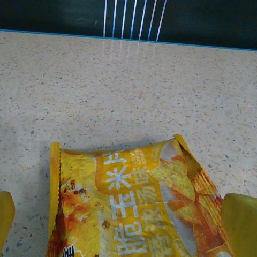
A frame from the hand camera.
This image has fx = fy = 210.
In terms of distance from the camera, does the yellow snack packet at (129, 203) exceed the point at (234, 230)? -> Yes.
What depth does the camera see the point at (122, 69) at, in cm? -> ~32.8cm.
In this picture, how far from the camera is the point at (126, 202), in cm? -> ~12.8cm.
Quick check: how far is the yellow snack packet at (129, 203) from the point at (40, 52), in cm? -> ~30.3cm.
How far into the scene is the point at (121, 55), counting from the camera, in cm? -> ~35.7cm.
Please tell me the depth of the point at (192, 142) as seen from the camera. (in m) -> ~0.240m.
